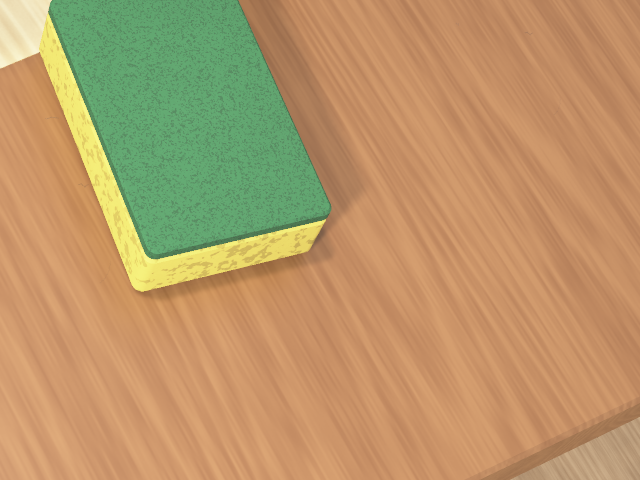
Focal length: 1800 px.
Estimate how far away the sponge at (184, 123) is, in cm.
67.0
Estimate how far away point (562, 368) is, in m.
0.681
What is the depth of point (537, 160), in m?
0.727
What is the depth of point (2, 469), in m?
0.600
